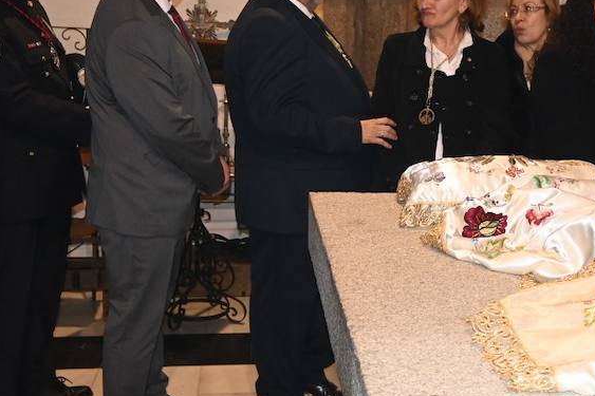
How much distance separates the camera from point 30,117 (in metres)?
3.48

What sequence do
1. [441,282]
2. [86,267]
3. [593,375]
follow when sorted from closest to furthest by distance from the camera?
[593,375]
[441,282]
[86,267]

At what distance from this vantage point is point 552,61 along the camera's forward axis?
3.39 metres

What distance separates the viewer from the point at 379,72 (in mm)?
3697

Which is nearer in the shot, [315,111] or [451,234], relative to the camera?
[451,234]

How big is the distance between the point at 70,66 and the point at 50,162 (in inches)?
17.5

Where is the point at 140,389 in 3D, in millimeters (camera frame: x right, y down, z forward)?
(-530, 657, 3397)

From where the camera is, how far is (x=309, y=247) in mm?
3450

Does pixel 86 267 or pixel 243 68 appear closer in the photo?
pixel 243 68

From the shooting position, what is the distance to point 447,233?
109 inches

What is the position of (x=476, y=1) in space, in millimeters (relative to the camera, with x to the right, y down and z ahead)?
(686, -756, 3636)

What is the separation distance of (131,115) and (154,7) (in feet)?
1.21

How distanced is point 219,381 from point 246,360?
0.93 feet

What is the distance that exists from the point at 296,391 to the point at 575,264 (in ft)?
4.84

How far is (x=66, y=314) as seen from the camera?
17.1 ft

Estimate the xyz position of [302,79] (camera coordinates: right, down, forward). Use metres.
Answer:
(0.02, -0.41, 3.37)

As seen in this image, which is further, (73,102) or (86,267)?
(86,267)

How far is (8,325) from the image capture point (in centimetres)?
365

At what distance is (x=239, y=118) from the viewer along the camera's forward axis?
11.5ft

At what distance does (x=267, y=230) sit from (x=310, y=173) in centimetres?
26

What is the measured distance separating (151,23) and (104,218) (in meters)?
0.65

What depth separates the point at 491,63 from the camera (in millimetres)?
3619

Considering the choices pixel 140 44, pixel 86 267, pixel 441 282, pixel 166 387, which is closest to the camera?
pixel 441 282
